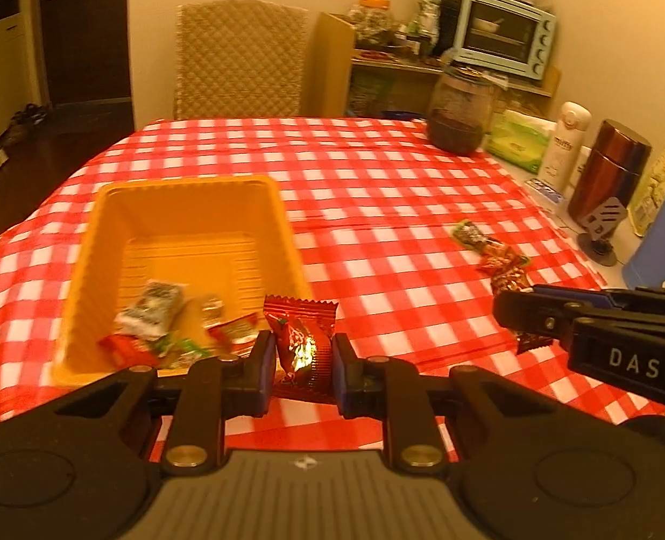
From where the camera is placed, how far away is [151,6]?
1.132 meters

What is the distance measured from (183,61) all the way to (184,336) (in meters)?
1.104

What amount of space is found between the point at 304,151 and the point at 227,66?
2.418 feet

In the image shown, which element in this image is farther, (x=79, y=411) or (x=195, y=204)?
(x=195, y=204)

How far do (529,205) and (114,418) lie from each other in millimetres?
711

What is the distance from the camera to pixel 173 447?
62 millimetres

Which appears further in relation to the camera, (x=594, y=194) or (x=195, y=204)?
(x=594, y=194)

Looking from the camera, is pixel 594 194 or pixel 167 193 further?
pixel 594 194

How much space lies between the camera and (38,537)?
3.4 cm

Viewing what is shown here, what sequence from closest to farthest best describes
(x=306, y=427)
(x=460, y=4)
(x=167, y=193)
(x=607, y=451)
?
1. (x=607, y=451)
2. (x=306, y=427)
3. (x=167, y=193)
4. (x=460, y=4)

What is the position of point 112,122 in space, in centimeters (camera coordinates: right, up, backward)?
(-153.5, 102.0, -237.3)

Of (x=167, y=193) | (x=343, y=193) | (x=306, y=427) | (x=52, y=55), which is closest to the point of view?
(x=306, y=427)

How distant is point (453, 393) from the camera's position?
0.303 ft

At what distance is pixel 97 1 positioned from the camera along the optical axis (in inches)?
82.29

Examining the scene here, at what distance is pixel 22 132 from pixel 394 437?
10.078 ft

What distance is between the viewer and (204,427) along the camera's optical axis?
0.069 m

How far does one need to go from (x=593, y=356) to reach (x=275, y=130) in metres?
0.715

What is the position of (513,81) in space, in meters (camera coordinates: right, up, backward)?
(0.729, 0.726, -1.344)

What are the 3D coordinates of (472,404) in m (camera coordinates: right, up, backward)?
(0.031, -0.029, -0.081)

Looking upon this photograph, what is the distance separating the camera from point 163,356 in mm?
329

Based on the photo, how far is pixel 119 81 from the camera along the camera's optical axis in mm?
2561

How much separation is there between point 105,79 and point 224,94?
6.930 feet

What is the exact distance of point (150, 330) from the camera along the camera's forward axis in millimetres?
317
